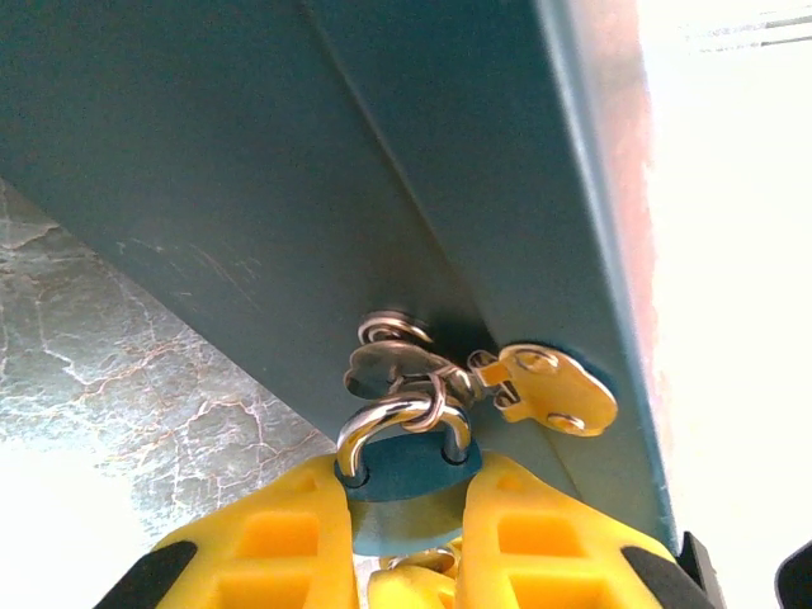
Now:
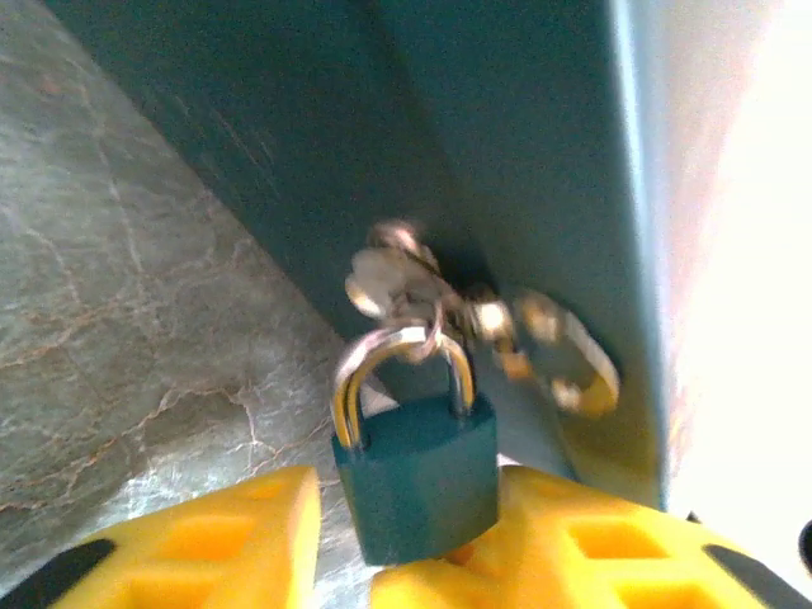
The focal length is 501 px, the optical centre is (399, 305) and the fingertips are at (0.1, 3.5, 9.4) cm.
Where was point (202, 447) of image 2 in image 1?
[225, 444]
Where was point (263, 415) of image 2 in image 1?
[268, 424]
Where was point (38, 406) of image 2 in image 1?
[126, 407]
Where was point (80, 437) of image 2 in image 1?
[149, 429]
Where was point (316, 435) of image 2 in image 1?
[307, 443]
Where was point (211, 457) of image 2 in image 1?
[231, 452]
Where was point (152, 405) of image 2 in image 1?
[194, 411]
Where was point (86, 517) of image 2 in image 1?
[149, 486]
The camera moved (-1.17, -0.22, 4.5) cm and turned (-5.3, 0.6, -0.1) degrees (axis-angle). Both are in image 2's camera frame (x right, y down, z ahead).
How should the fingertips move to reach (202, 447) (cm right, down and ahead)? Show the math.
In image 1: (225, 444)
Lens distortion: small
Without the rotation = (225, 444) rotated by (5.3, -0.6, 0.1) degrees = (223, 395)
Shift in y = 395 - 447 = -52 px
Pixels from centre = 395 - 305 = 90 px
Depth = (focal length * move down - pixels from centre * move ahead) / shift = (501 * (-0.22) - 90 * 4.5) / (-52) = (-110.22 - 405) / (-52) = -515.22 / (-52) = 9.9 cm
Right of the camera = (x - centre x) * depth / focal length = (202 - 399) * 9.9 / 501 = -3.9 cm
Down from the camera = (y - centre y) * depth / focal length = (447 - 305) * 9.9 / 501 = 2.8 cm
From the fingertips = (right, down, depth) - fingertips = (-3.9, 2.8, 9.9) - (0.1, 3.5, 9.4) = (-4.0, -0.7, 0.5) cm
Between the fingers? maybe
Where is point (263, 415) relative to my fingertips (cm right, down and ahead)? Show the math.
In image 1: (268, 424)
Lens distortion: small
Without the rotation = (268, 424) rotated by (5.3, -0.6, 0.1) degrees = (265, 376)
Shift in y = 376 - 415 = -39 px
Pixels from centre = 376 - 305 = 71 px
Depth = (focal length * move down - pixels from centre * move ahead) / shift = (501 * (-0.22) - 71 * 4.5) / (-39) = (-110.22 - 319.5) / (-39) = -429.72 / (-39) = 11.0 cm
Right of the camera = (x - centre x) * depth / focal length = (263 - 399) * 11.0 / 501 = -3.0 cm
Down from the camera = (y - centre y) * depth / focal length = (415 - 305) * 11.0 / 501 = 2.4 cm
From the fingertips = (right, down, depth) - fingertips = (-3.0, 2.4, 11.0) - (0.1, 3.5, 9.4) = (-3.1, -1.1, 1.6) cm
Between the fingers? no
